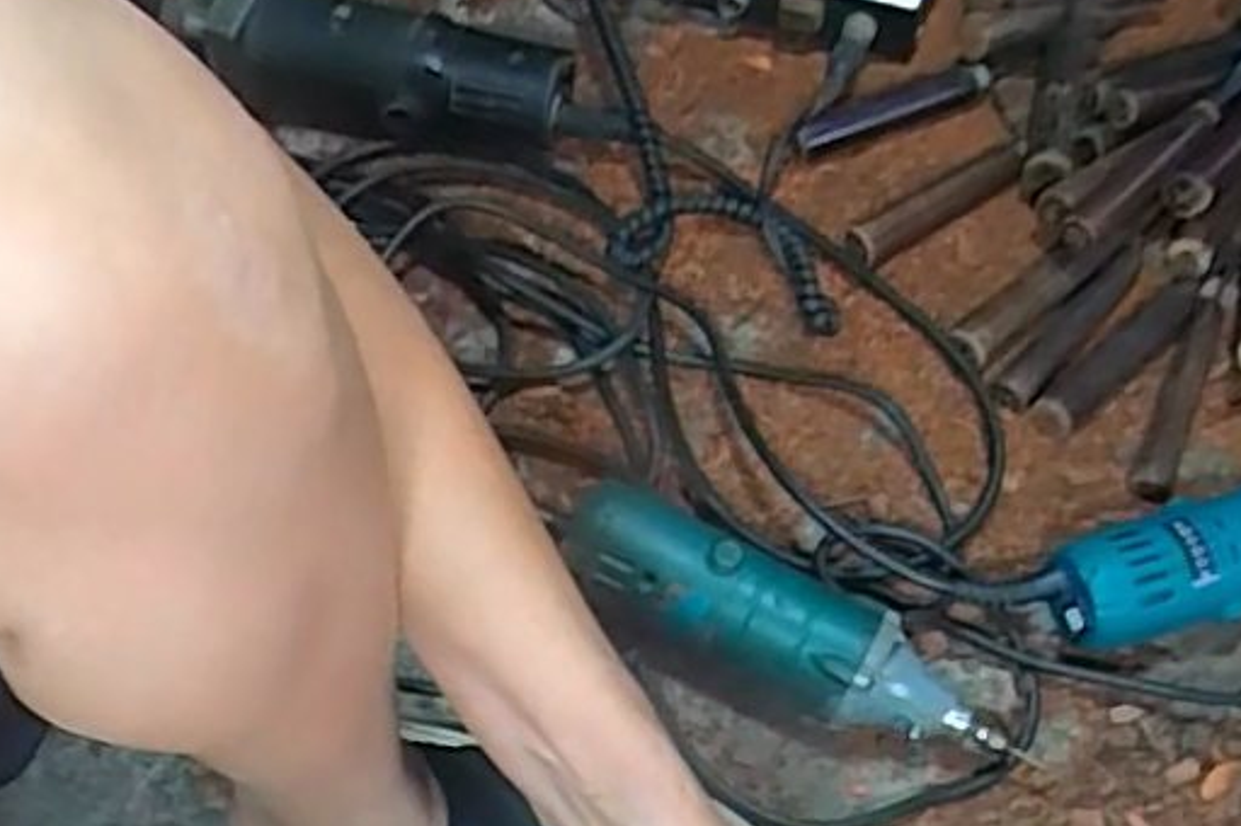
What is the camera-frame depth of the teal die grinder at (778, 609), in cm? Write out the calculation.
Opposite edges: (561, 536), (1004, 751)
Actual size across the view: about 21.7 cm
Size in pixels = sqrt((1004 - 561)^2 + (751 - 536)^2) = 492 px
Focal length: about 1390 px
Distance from the camera = focal length * actual size / size in pixels = 1390 * 21.7 / 492 = 61.3 cm
